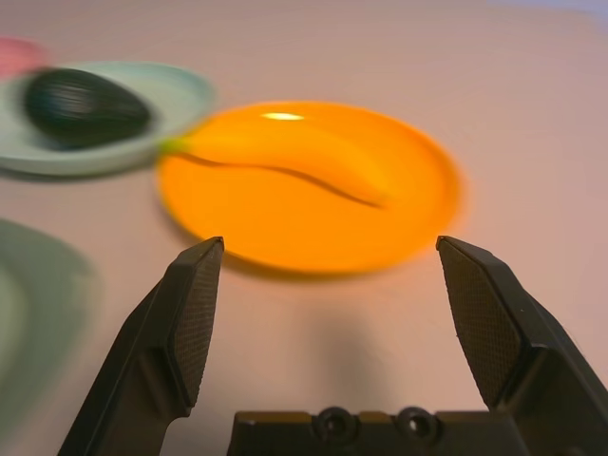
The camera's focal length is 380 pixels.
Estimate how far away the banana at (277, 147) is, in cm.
28.7
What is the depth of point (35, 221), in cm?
22.3
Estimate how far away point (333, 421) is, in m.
0.064
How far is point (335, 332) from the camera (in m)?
0.171
